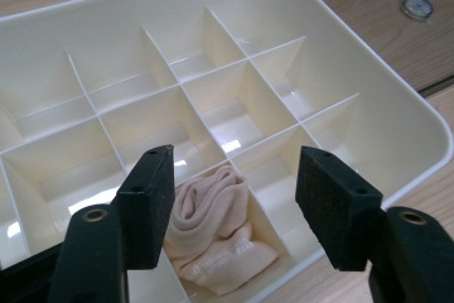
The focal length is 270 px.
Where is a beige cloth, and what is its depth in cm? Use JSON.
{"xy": [217, 258], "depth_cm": 15.4}
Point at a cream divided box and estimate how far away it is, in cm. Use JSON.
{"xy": [72, 112], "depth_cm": 21.8}
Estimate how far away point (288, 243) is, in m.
0.192
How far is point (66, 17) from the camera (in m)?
0.172
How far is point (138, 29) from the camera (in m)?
0.204
